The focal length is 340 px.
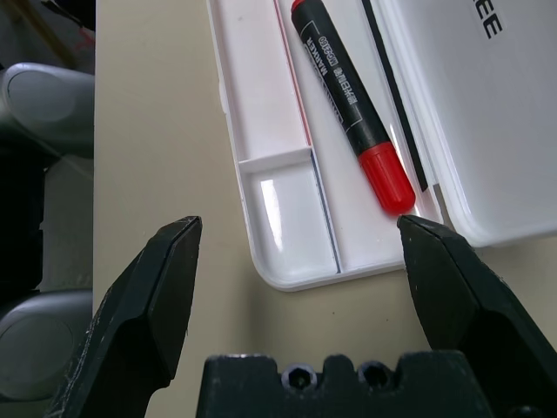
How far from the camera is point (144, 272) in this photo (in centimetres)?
8.5

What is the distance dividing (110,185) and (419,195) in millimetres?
156

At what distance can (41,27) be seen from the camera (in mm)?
1021

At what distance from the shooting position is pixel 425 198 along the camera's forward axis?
0.154m

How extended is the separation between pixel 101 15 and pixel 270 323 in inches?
8.14

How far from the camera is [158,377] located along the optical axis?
0.284 ft

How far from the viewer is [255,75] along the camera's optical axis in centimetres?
18.5

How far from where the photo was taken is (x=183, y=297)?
9.9cm

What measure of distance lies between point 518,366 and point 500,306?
12 mm

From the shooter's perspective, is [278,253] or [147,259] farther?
[278,253]

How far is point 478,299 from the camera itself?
0.077 metres

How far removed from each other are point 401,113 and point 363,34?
0.051 metres

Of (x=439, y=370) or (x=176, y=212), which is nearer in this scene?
(x=439, y=370)

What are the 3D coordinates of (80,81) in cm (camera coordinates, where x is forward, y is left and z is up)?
(36.5, 20.7, 13.6)

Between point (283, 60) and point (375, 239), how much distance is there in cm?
10.6

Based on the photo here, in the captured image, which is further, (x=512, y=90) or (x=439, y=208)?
(x=439, y=208)

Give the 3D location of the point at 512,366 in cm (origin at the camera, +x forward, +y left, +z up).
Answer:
(7.2, -5.1, -3.3)

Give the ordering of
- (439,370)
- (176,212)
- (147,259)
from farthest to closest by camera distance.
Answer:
(176,212), (147,259), (439,370)

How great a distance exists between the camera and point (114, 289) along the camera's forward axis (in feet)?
0.264

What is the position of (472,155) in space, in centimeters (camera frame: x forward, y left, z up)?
(13.1, -7.7, 2.0)

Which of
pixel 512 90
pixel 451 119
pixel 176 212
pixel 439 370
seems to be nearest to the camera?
pixel 439 370

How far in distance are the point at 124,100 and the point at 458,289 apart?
0.189 meters

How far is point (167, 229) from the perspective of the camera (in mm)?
104
